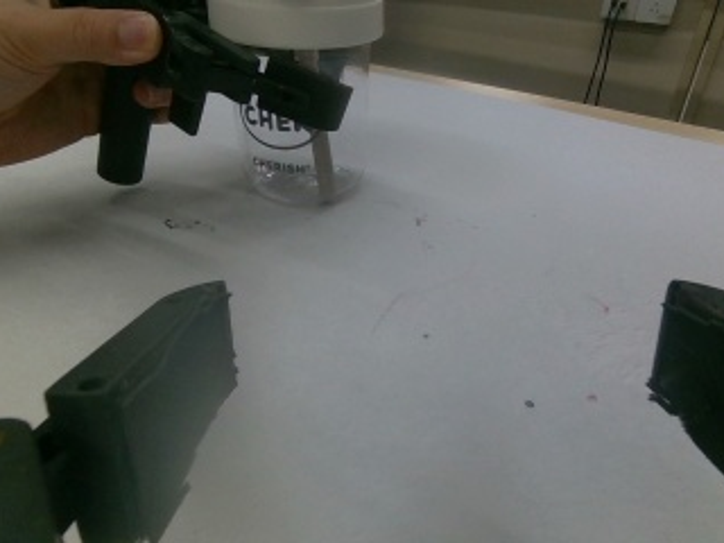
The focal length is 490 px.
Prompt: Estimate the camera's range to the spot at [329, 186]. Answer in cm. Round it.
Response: About 27 centimetres

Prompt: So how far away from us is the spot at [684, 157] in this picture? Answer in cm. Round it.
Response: About 32 centimetres

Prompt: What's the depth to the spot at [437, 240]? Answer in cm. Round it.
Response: About 25 centimetres

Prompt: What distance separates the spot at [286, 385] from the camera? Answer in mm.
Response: About 173 millimetres

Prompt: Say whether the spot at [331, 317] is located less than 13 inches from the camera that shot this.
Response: Yes

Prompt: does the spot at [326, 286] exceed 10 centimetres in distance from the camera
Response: Yes

